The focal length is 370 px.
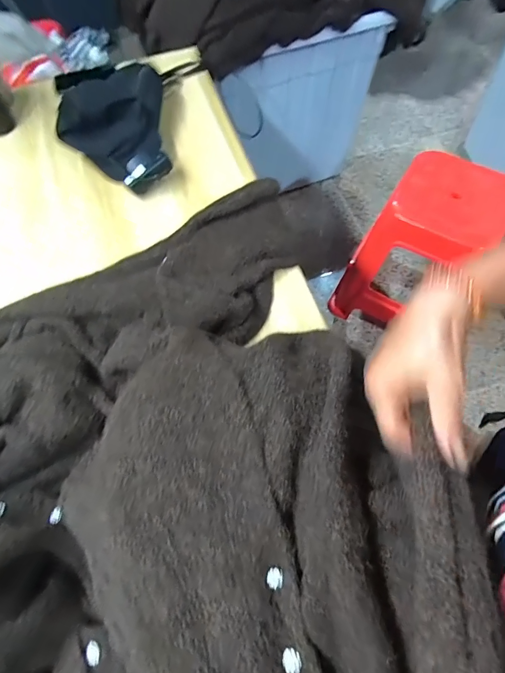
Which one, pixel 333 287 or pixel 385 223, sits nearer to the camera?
pixel 385 223

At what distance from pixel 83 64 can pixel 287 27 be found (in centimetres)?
56.8

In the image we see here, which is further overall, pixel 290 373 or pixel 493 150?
pixel 493 150

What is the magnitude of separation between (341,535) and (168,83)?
98.6 cm

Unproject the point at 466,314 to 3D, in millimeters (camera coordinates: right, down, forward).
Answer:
(162, -17, 281)

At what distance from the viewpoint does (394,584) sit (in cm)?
30.6

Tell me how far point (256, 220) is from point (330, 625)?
593 mm

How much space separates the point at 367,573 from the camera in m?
0.29

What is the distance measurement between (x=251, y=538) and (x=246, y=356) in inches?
7.71

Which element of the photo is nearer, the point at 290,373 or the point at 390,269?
the point at 290,373

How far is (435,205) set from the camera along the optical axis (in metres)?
1.03

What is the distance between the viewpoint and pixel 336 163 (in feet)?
5.60

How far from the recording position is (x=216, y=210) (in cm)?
69.1

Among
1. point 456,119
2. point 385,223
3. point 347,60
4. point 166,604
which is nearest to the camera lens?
point 166,604

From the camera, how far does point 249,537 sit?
323mm

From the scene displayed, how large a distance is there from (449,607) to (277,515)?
0.14m

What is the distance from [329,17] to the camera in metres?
1.07

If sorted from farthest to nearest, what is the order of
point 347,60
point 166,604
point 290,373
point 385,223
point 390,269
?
point 390,269 → point 347,60 → point 385,223 → point 290,373 → point 166,604

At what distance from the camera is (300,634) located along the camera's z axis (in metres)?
0.30

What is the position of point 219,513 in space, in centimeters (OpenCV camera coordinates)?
(-3.0, 15.8, 33.3)

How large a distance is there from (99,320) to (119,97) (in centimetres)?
47.0

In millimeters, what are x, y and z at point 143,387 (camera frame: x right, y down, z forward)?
(-119, 56, 407)

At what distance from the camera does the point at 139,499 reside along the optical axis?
0.33 m
